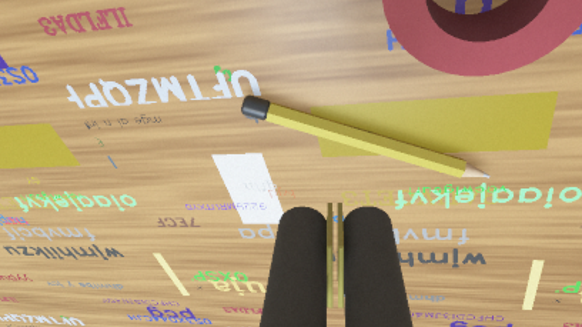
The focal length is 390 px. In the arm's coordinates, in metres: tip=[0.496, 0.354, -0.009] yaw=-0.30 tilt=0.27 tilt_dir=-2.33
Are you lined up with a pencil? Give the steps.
Pencil: pixel (358, 137)
Spot straight below the gripper: (354, 89)
Offset right in the image ≈ 0.002 m
Offset up in the image ≈ -0.018 m
Image right, in the arm's axes = (cos(yaw), sin(yaw)) = (cos(-0.30), sin(-0.30)) = (0.955, -0.296)
Image up, in the arm's axes = (-sin(yaw), cos(yaw)) = (0.296, 0.955)
Move = offset right · image right + offset up · image up = 0.002 · (0.955, -0.296) + (-0.018) · (0.296, 0.955) = (-0.003, -0.018) m
New position = tip + move = (0.496, 0.354) + (-0.003, -0.018) = (0.493, 0.336) m
Distance to move = √((-0.003)² + (-0.018)²) = 0.018 m
Lined up (within 0.02 m)? 0.018 < 0.02, so yes
